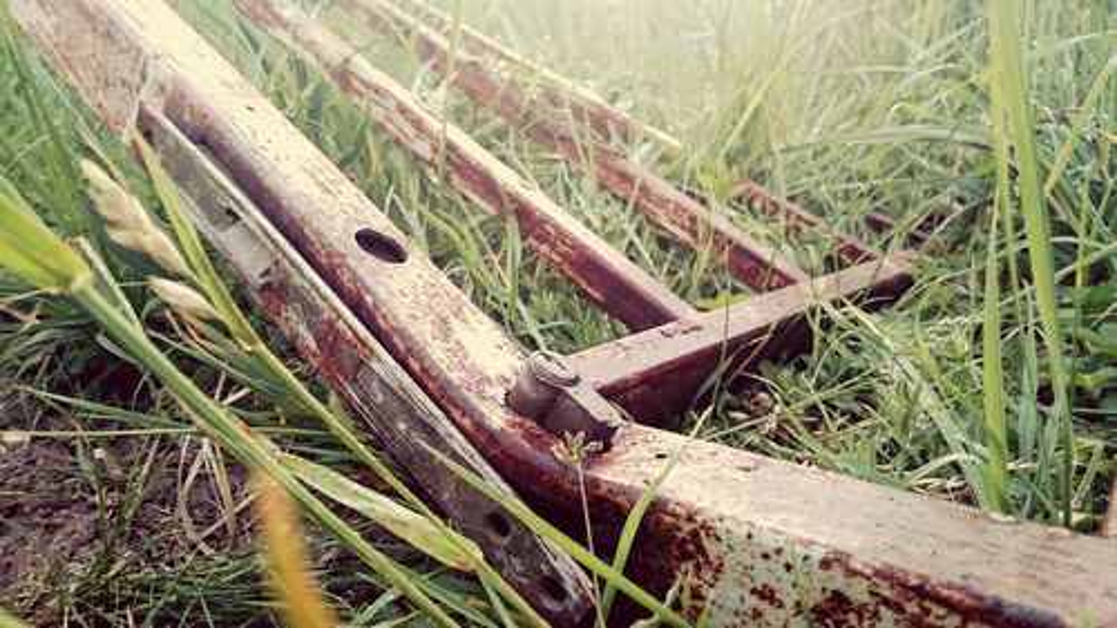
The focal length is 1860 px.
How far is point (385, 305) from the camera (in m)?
0.855
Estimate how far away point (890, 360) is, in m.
1.019
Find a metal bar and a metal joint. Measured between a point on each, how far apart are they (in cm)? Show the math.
Metal bar: pixel (367, 378), depth ≈ 85.4 cm
Metal joint: pixel (561, 398), depth ≈ 82.4 cm
Gap across the image ≈ 8.9 cm
Depth gap = 85.4 - 82.4 = 3.0 cm
Straight-line distance = √(gap across the image² + depth gap²) = √(8.9² + 3.0²) = 9.4 cm
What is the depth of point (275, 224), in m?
0.911
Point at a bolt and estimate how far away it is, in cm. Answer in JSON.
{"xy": [541, 385], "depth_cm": 82.3}
